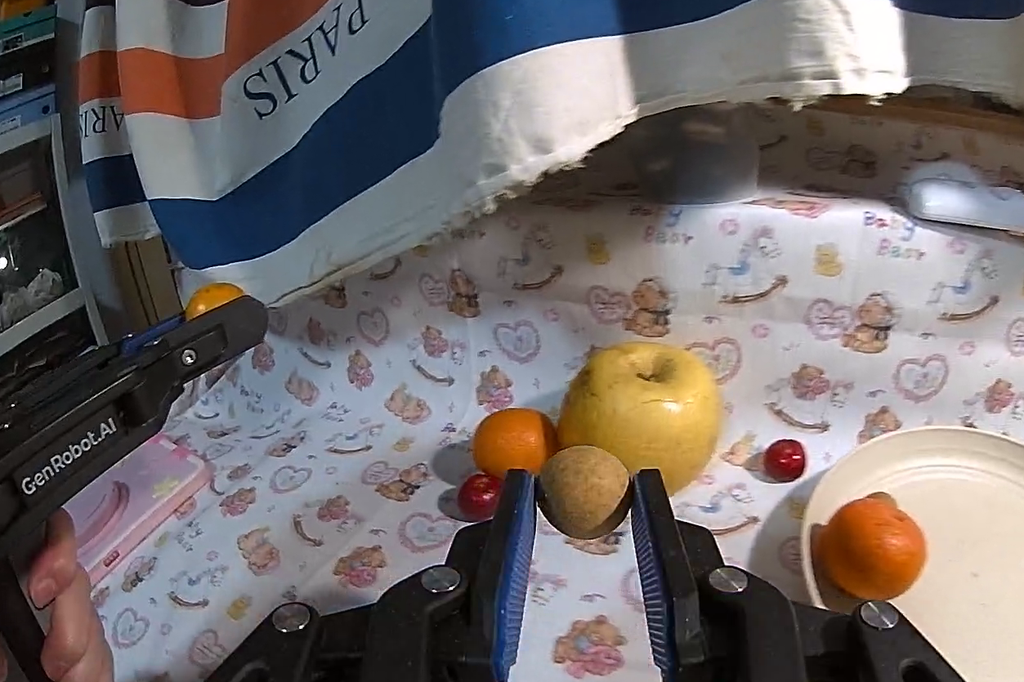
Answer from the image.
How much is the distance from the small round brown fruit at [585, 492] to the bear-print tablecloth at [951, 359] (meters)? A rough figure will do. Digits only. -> 0.25
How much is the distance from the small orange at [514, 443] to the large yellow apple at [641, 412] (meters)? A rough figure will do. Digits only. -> 0.07
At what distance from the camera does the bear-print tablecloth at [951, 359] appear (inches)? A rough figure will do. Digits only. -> 9
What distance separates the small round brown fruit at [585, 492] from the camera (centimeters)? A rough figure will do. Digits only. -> 11
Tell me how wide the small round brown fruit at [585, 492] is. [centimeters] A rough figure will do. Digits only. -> 2
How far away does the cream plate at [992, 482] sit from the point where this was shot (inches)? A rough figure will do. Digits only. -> 8
